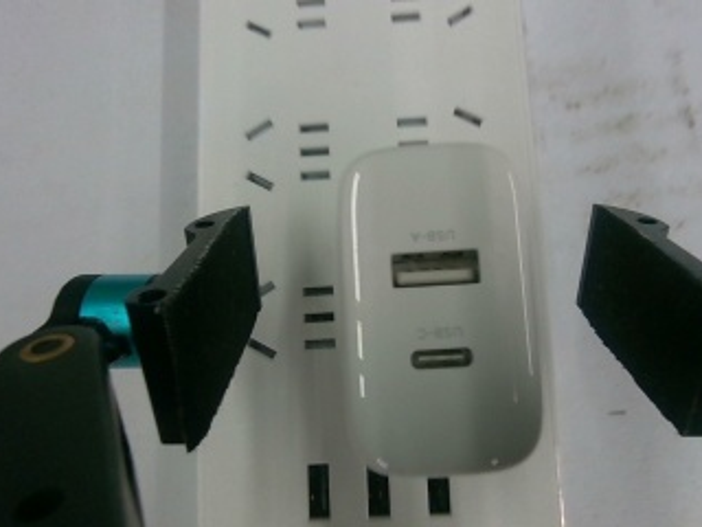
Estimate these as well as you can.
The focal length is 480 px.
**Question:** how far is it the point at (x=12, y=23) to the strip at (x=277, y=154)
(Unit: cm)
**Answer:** 12.2 centimetres.

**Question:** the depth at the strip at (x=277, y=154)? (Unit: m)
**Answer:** 0.123 metres.

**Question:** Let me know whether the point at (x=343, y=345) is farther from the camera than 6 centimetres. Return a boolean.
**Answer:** True

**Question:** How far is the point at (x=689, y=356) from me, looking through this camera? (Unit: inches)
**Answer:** 2.8 inches.

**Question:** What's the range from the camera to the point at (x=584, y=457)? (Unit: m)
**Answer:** 0.133 metres.

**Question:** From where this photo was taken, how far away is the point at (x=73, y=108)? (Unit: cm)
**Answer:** 16.4 centimetres.

